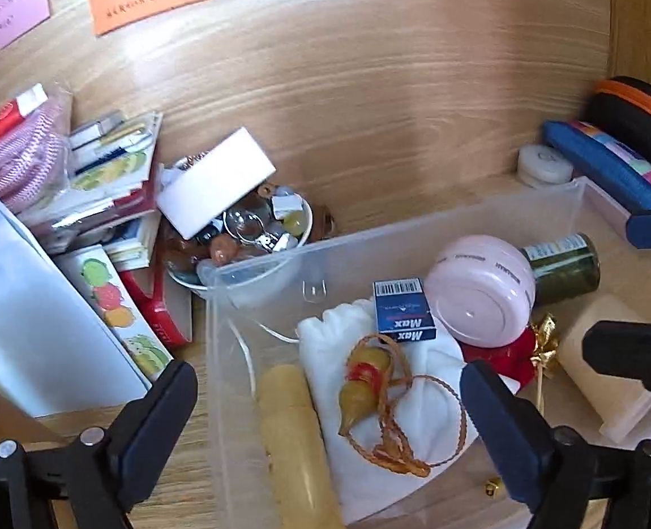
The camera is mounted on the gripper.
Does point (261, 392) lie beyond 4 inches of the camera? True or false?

True.

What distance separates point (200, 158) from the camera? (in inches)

Around 7.4 inches.

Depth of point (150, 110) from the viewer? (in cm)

Around 21.4 centimetres.

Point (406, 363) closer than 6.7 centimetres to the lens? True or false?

False.

